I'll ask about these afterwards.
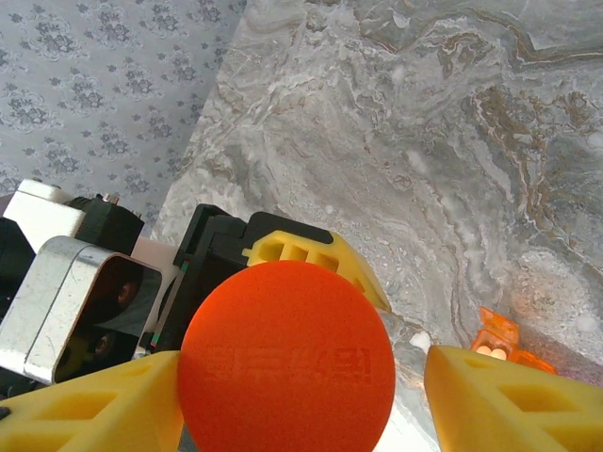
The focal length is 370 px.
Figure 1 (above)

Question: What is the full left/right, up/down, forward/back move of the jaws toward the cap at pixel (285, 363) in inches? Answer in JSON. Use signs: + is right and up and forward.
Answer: {"right_in": -0.2, "up_in": 0.3, "forward_in": -0.3}

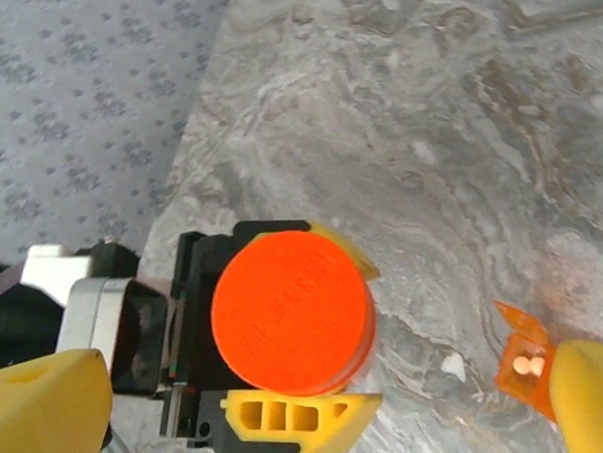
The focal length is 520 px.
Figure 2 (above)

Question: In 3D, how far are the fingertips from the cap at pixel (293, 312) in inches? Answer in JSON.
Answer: {"estimate_in": 2.6}

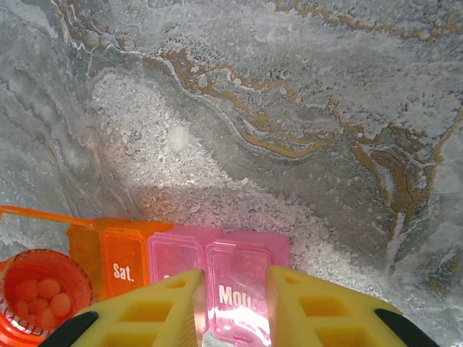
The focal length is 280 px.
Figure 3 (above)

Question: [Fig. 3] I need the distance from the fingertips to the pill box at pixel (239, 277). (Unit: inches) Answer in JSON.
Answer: {"estimate_in": 0.3}

